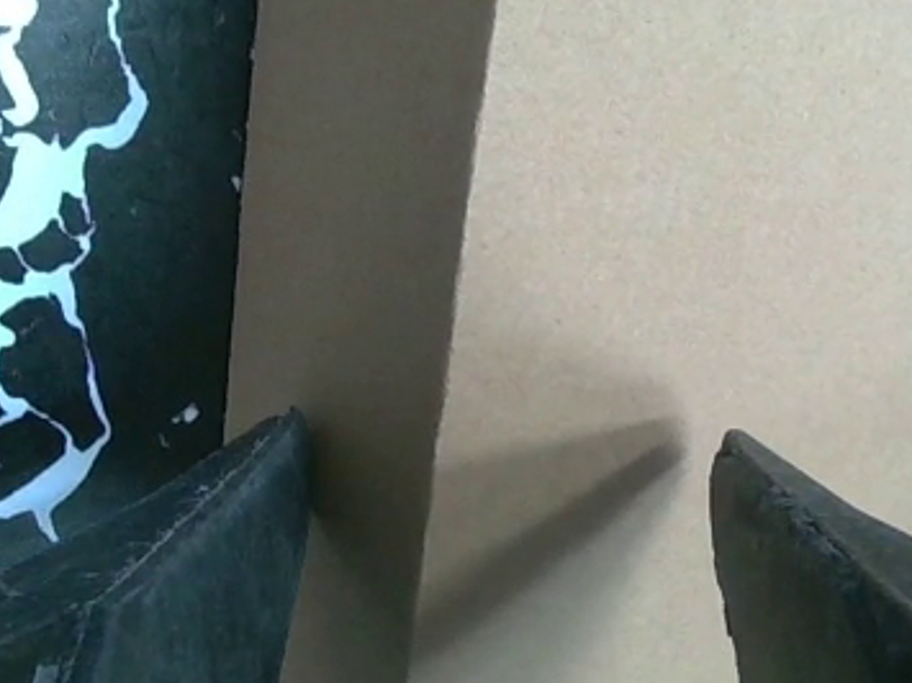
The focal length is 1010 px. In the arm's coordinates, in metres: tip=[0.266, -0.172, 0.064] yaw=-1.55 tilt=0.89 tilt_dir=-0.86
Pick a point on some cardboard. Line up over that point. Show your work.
Cardboard: pixel (682, 129)
Going straight down, the gripper lands at: (505, 450)
Gap right in the picture ≈ 0.016 m
Gap up in the picture ≈ 0.048 m
Picture right, in the arm's axes = (cos(yaw), sin(yaw)) = (cos(-1.55), sin(-1.55)) = (0.021, -1.000)
Picture up, in the arm's axes = (-sin(yaw), cos(yaw)) = (1.000, 0.021)
Move = gap right * picture right + gap up * picture up = 0.016 * (0.021, -1.000) + 0.048 * (1.000, 0.021) = (0.048, -0.015) m
Goal = tip + move = (0.266, -0.172) + (0.048, -0.015) = (0.314, -0.187) m
Distance to move = sqrt(0.048^2 + (-0.015)^2) = 0.050 m
Already lined up (within 0.02 m)? 0.050 >= 0.02, so no
